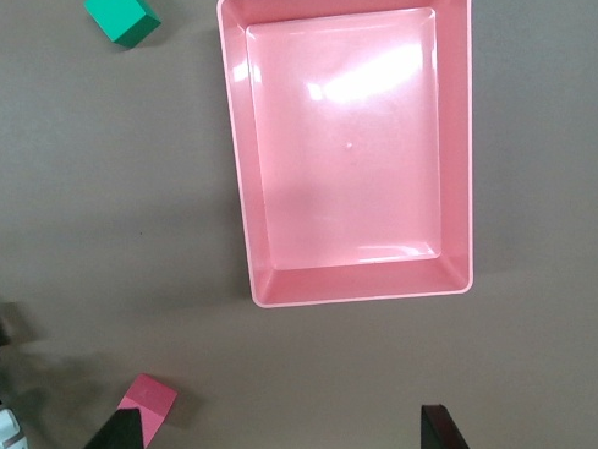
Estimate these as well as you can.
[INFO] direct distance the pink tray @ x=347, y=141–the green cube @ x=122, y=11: 28.2 cm.
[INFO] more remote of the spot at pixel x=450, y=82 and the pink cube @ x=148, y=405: The pink cube @ x=148, y=405.
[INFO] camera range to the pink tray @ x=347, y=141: 57.3 cm.
